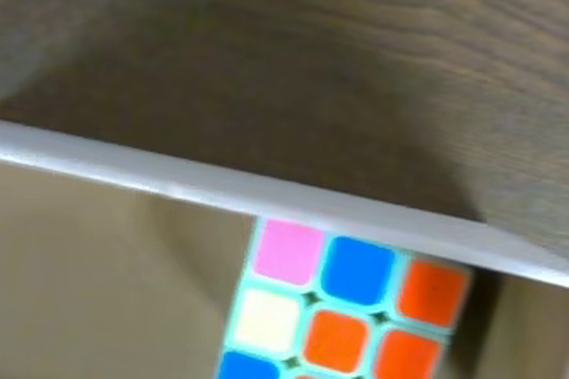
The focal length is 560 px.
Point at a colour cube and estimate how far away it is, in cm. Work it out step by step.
Location: (347, 304)
Endpoints: (233, 308), (438, 364)
Size in the image = sqrt((438 - 233)^2 + (364 - 308)^2) = 213 px
Physical size: about 5.5 cm
Depth = focal length * physical size / size in the image = 560 * 5.5 / 213 = 14.5 cm
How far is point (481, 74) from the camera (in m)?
0.186
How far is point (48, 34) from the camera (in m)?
0.191
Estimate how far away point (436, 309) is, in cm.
14.2
